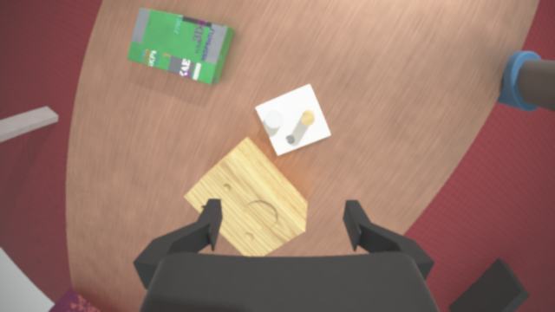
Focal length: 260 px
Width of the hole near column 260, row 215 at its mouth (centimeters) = 4.1 cm
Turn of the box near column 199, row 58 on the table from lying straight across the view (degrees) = 19°
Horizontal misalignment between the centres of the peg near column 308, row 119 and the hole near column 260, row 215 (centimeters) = 11.9 cm
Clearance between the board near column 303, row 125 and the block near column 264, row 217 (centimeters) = 1.6 cm
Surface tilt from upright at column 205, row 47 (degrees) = 90°
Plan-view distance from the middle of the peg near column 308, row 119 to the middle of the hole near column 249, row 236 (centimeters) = 15.7 cm
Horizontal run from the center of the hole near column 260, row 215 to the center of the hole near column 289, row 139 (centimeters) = 8.1 cm
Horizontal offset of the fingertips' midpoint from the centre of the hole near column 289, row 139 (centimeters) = 1.6 cm
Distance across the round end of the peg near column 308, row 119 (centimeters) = 1.6 cm
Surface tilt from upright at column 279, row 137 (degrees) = 90°
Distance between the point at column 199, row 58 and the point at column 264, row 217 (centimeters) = 21.1 cm
